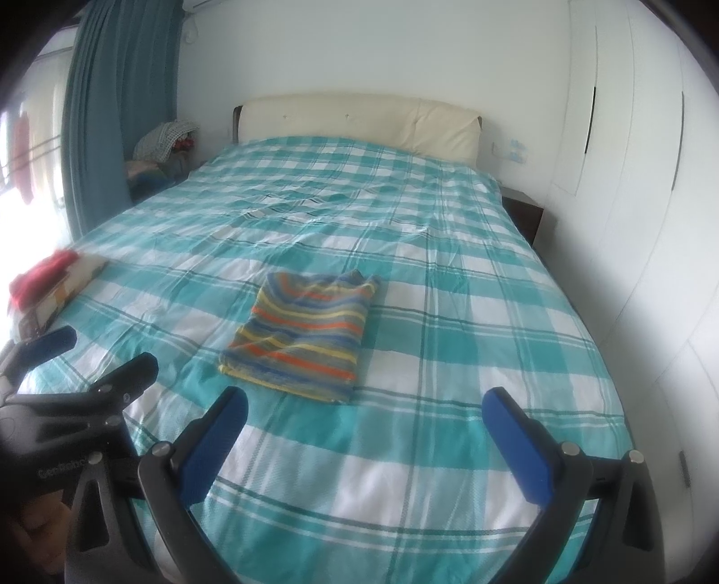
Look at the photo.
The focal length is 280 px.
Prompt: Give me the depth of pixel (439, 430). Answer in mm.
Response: 303mm

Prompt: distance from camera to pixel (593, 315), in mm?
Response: 1048mm

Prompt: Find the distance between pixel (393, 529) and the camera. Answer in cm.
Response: 20.8cm

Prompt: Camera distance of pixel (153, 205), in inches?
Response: 37.8in

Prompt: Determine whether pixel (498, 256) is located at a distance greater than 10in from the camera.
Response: Yep

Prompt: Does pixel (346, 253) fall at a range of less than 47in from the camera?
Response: Yep

